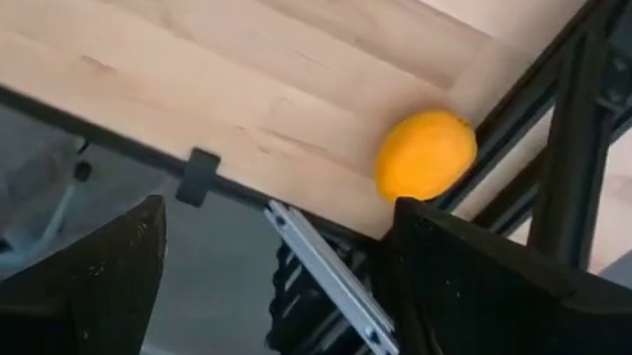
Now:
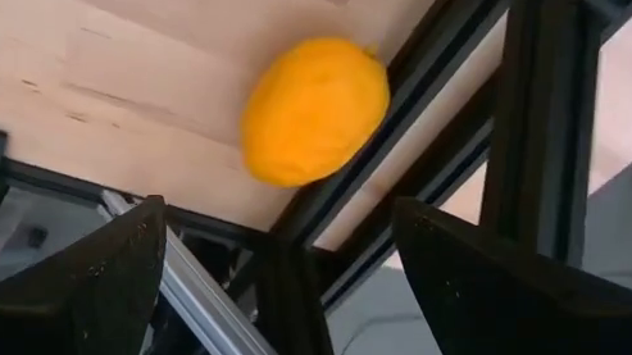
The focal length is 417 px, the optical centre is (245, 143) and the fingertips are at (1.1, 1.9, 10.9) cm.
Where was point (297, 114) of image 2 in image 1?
[416, 157]
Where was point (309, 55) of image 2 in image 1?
[425, 122]
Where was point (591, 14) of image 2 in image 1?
[605, 110]
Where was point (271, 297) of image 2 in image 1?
[382, 286]
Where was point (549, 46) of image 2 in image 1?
[575, 129]
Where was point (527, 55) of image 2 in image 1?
[561, 134]
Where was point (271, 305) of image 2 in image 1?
[382, 291]
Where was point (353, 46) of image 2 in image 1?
[452, 117]
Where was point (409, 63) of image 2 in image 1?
[489, 129]
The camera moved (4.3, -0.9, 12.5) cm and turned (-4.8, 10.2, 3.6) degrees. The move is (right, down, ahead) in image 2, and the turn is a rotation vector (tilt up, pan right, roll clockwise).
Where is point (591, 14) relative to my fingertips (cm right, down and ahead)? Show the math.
Same point in image 1: (605, 110)
Lens distortion: small
With the camera's turn undone = (605, 110) rotated by (4.8, -10.2, -3.6) degrees = (491, 63)
Shift in x = 491 − 591 = -100 px
Pixels from centre = 491 − 245 = 246 px
Depth = (focal length × move right − pixels from centre × move ahead) ÷ shift = (417 × 4.3 − 246 × 12.5) ÷ (-100) = (1793.1 − 3075) ÷ (-100) = -1281.9 ÷ (-100) = 12.8 cm
Right of the camera = (x − centre x) × depth ÷ focal length = (591 − 245) × 12.8 ÷ 417 = 10.6 cm
Down from the camera = (y − centre y) × depth ÷ focal length = (14 − 143) × 12.8 ÷ 417 = -4.0 cm
Offset = (right, down, depth) − fingertips = (10.6, -4.0, 12.8) − (1.1, 1.9, 10.9) = (9.5, -5.9, 1.9) cm
Between the fingers? no
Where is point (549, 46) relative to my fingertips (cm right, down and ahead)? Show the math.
Same point in image 1: (575, 129)
Lens distortion: small
With the camera's turn undone = (575, 129) rotated by (4.8, -10.2, -3.6) degrees = (468, 81)
Shift in x = 468 − 549 = -81 px
Pixels from centre = 468 − 245 = 223 px
Depth = (focal length × move right − pixels from centre × move ahead) ÷ shift = (417 × 4.3 − 223 × 12.5) ÷ (-81) = (1793.1 − 2787.5) ÷ (-81) = -994.4 ÷ (-81) = 12.3 cm
Right of the camera = (x − centre x) × depth ÷ focal length = (549 − 245) × 12.3 ÷ 417 = 9.0 cm
Down from the camera = (y − centre y) × depth ÷ focal length = (46 − 143) × 12.3 ÷ 417 = -2.9 cm
Offset = (right, down, depth) − fingertips = (9.0, -2.9, 12.3) − (1.1, 1.9, 10.9) = (7.9, -4.8, 1.4) cm
Between the fingers? no
